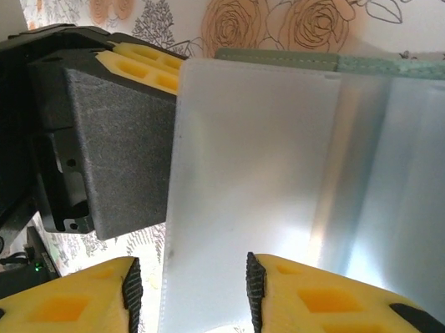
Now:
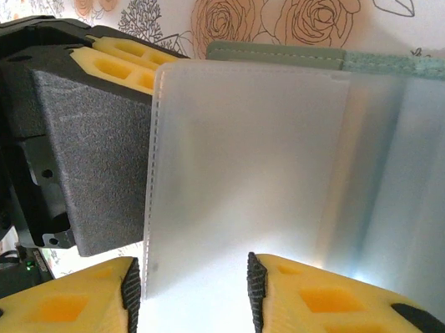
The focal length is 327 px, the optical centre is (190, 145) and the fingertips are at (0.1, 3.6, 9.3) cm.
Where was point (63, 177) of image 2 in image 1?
[86, 164]
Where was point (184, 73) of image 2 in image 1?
[203, 70]
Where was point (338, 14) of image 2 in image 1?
[335, 21]
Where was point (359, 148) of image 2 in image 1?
[351, 141]
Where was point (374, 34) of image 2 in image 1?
[367, 39]
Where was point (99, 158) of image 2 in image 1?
[120, 147]
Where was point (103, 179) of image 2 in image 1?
[123, 167]
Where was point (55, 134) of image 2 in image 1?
[82, 125]
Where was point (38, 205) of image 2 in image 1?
[61, 193]
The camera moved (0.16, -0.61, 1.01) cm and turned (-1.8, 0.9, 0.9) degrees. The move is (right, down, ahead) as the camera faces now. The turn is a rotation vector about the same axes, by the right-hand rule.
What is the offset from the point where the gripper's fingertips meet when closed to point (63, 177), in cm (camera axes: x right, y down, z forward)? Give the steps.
Same point in image 1: (86, 164)
Lens distortion: small
Corrected for the turn = (86, 164) rotated by (1.8, -0.9, -0.9) degrees = (81, 155)
Disparity in y = 155 - 177 = -22 px
Pixels from centre = 155 - 145 = 10 px
Depth = (focal length * move down - pixels from centre * move ahead) / disparity = (327 * (-0.61) - 10 * 1.01) / (-22) = (-199.47 - 10.1) / (-22) = -209.57 / (-22) = 9.5 cm
Right of the camera = (x - centre x) * depth / focal length = (63 - 190) * 9.5 / 327 = -3.7 cm
Down from the camera = (y - centre y) * depth / focal length = (177 - 145) * 9.5 / 327 = 0.9 cm
Offset = (right, down, depth) - fingertips = (-3.7, 0.9, 9.5) - (0.1, 3.6, 9.3) = (-3.8, -2.7, 0.2) cm
Is that point where the fingertips would close? no
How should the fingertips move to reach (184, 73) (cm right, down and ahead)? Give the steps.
Same point in image 1: (203, 70)
Lens distortion: small
Corrected for the turn = (203, 70) rotated by (1.8, -0.9, -0.9) degrees = (197, 59)
Disparity in y = 59 - 73 = -14 px
Pixels from centre = 59 - 145 = -86 px
Depth = (focal length * move down - pixels from centre * move ahead) / disparity = (327 * (-0.61) - (-86) * 1.01) / (-14) = (-199.47 - (-86.86)) / (-14) = -112.61 / (-14) = 8.0 cm
Right of the camera = (x - centre x) * depth / focal length = (184 - 190) * 8.0 / 327 = -0.1 cm
Down from the camera = (y - centre y) * depth / focal length = (73 - 145) * 8.0 / 327 = -1.8 cm
Offset = (right, down, depth) - fingertips = (-0.1, -1.8, 8.0) - (0.1, 3.6, 9.3) = (-0.2, -5.4, -1.3) cm
Is that point where the fingertips would close? no
